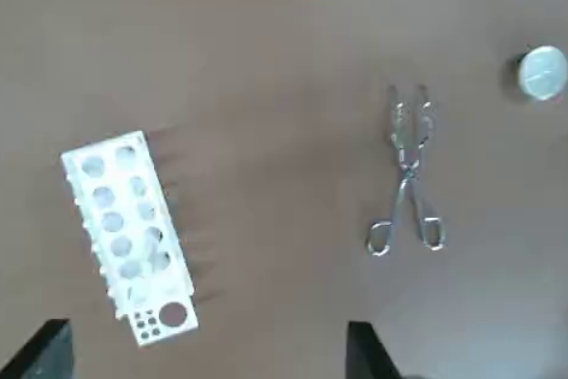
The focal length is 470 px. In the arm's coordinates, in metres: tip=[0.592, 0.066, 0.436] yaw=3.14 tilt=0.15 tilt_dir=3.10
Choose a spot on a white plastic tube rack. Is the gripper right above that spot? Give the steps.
White plastic tube rack: pixel (130, 236)
Going straight down, the gripper lands at: (184, 171)
Error right in the picture ≈ -0.059 m
Error up in the picture ≈ -0.056 m
Picture right, in the arm's axes = (cos(yaw), sin(yaw)) = (cos(3.14), sin(3.14)) = (-1.000, 0.002)
Picture up, in the arm's axes = (-sin(yaw), cos(yaw)) = (-0.002, -1.000)
Move = error right · picture right + error up · picture up = -0.059 · (-1.000, 0.002) + (-0.056) · (-0.002, -1.000) = (0.059, 0.056) m
Goal = tip + move = (0.592, 0.066) + (0.059, 0.056) = (0.651, 0.122) m
Distance to move = √(0.059² + 0.056²) = 0.081 m
Lined up (within 0.02 m)? 0.081 ≥ 0.02, so no
